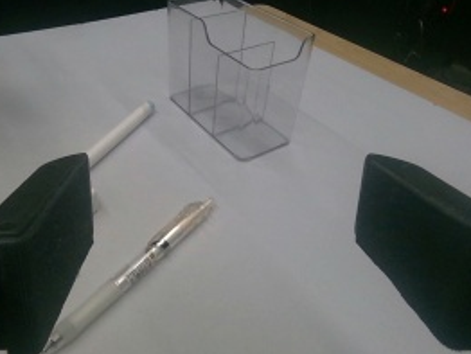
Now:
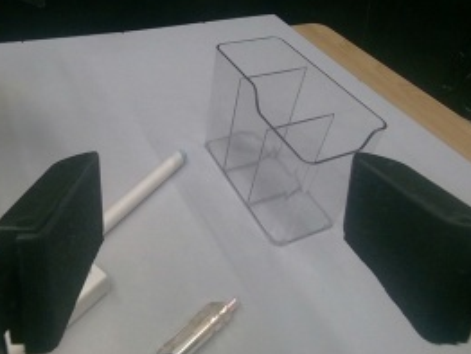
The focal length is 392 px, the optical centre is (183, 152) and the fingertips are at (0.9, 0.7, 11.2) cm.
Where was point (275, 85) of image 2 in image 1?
[224, 23]
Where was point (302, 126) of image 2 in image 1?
[251, 50]
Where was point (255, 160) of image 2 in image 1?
[214, 103]
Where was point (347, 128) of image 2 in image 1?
[287, 48]
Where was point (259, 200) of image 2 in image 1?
[222, 131]
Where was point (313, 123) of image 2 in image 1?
[259, 48]
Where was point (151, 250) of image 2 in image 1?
[132, 177]
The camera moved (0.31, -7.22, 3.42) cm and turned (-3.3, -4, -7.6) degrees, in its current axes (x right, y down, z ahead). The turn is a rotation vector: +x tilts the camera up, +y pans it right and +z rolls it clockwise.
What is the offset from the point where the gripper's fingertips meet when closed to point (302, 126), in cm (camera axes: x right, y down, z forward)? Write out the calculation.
In image 1: (251, 50)
Lens distortion: small
Corrected for the turn = (251, 50) rotated by (3.3, 4, 7.6) degrees = (296, 36)
Shift in y = 36 - 126 = -90 px
Pixels from centre = 36 - 152 = -116 px
Depth = (focal length * move down - pixels from centre * move ahead) / shift = (392 * (-7.22) - (-116) * 3.42) / (-90) = (-2830.24 - (-396.72)) / (-90) = -2433.52 / (-90) = 27.0 cm
Right of the camera = (x - centre x) * depth / focal length = (302 - 183) * 27.0 / 392 = 8.2 cm
Down from the camera = (y - centre y) * depth / focal length = (126 - 152) * 27.0 / 392 = -1.8 cm
From the fingertips = (right, down, depth) - fingertips = (8.2, -1.8, 27.0) - (0.9, 0.7, 11.2) = (7.3, -2.5, 15.8) cm
Would the fingertips close on that exact spot? no
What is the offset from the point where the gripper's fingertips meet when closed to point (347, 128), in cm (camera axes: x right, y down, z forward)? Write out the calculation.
In image 1: (287, 48)
Lens distortion: small
Corrected for the turn = (287, 48) rotated by (3.3, 4, 7.6) degrees = (334, 38)
Shift in y = 38 - 128 = -90 px
Pixels from centre = 38 - 152 = -114 px
Depth = (focal length * move down - pixels from centre * move ahead) / shift = (392 * (-7.22) - (-114) * 3.42) / (-90) = (-2830.24 - (-389.88)) / (-90) = -2440.36 / (-90) = 27.1 cm
Right of the camera = (x - centre x) * depth / focal length = (347 - 183) * 27.1 / 392 = 11.3 cm
Down from the camera = (y - centre y) * depth / focal length = (128 - 152) * 27.1 / 392 = -1.7 cm
From the fingertips = (right, down, depth) - fingertips = (11.3, -1.7, 27.1) - (0.9, 0.7, 11.2) = (10.4, -2.4, 15.9) cm
Would the fingertips close on that exact spot? no
